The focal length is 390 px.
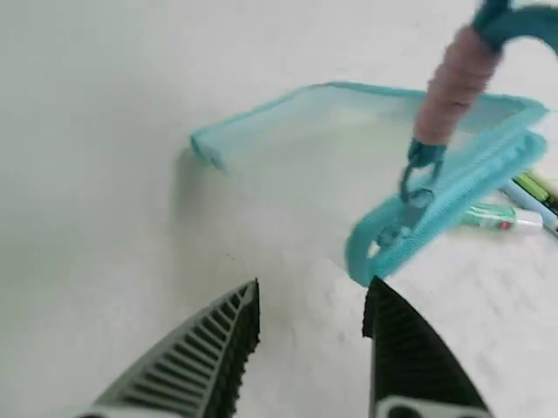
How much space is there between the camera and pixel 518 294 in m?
0.302

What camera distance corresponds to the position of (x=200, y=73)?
0.334m

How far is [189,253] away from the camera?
29.3cm

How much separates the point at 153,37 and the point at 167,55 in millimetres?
23

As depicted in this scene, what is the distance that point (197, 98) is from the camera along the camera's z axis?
12.88 inches

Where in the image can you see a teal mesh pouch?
(349, 131)

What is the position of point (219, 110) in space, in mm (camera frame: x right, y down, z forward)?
(-50, -84, 326)

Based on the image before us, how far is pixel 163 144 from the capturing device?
31.5cm

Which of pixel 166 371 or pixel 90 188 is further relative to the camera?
pixel 90 188

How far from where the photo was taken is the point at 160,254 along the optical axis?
0.291 m

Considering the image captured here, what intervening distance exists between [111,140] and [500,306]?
0.327 m

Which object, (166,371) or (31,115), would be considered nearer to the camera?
(166,371)

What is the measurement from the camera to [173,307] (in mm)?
282

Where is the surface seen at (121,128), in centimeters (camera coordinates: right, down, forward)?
(-12.7, -6.7, 31.7)

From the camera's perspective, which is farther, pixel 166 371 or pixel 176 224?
pixel 176 224

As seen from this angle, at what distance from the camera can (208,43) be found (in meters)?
0.344

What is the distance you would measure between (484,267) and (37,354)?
12.94 inches

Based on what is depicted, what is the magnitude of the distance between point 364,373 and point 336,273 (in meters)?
0.072
